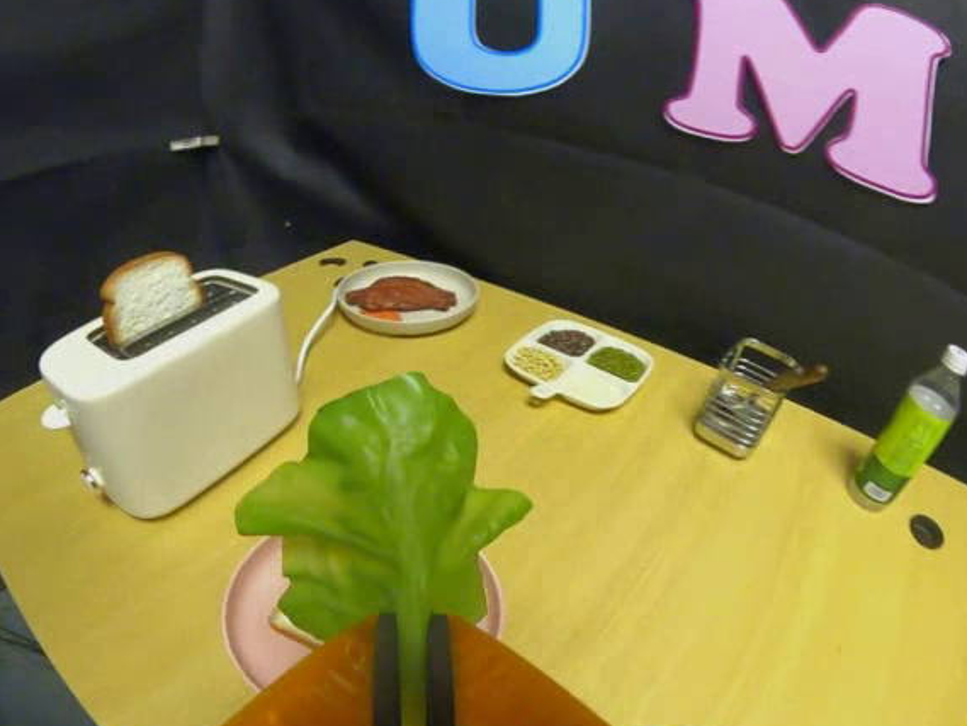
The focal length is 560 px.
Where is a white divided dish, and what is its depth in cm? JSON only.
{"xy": [578, 364], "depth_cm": 63.0}
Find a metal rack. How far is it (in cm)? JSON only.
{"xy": [746, 398], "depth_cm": 51.0}
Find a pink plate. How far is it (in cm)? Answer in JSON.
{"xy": [245, 606], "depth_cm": 34.8}
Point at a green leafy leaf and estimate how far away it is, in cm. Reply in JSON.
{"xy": [391, 493], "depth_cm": 16.5}
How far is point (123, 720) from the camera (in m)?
0.285
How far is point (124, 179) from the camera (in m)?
0.889
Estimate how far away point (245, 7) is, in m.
0.806
